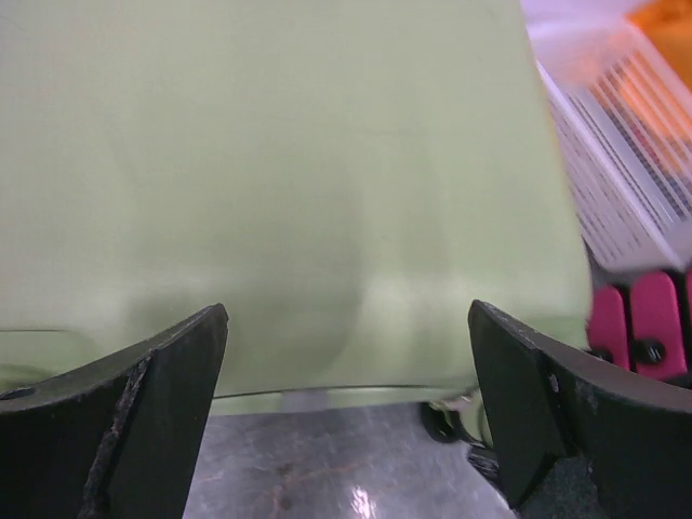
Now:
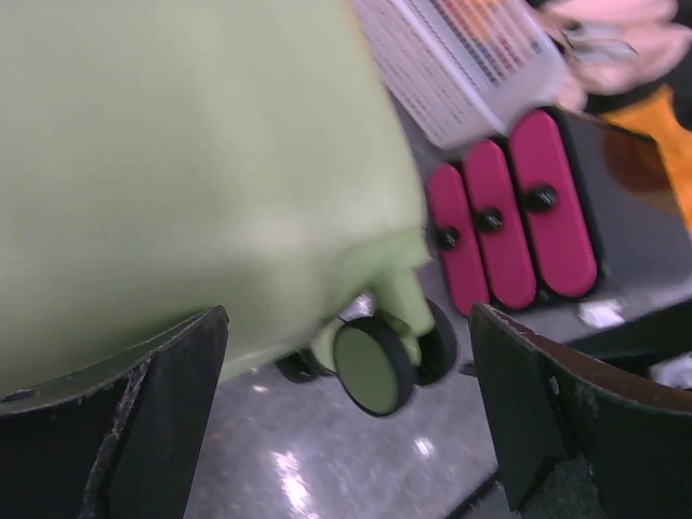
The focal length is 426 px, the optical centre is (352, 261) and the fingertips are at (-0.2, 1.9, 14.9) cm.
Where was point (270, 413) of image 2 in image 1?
[389, 468]
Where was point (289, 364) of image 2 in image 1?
[431, 420]
